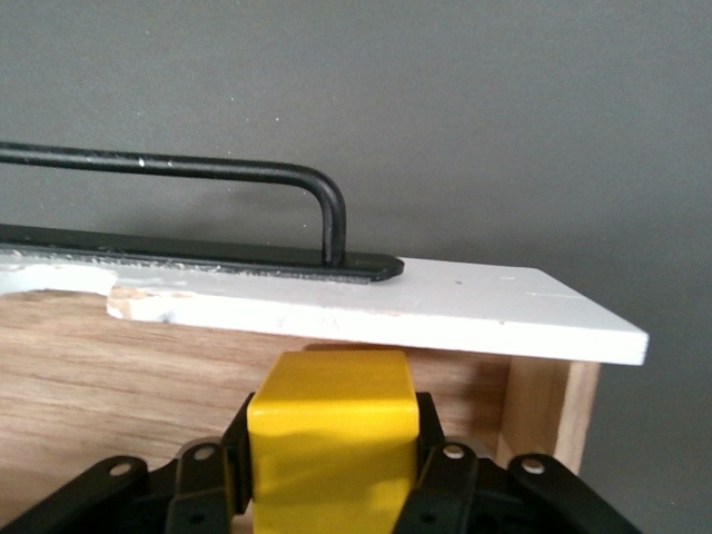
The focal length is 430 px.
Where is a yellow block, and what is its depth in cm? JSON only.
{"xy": [332, 416], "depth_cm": 11.7}
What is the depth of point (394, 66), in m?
0.27
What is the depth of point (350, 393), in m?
0.12
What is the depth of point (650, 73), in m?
0.27
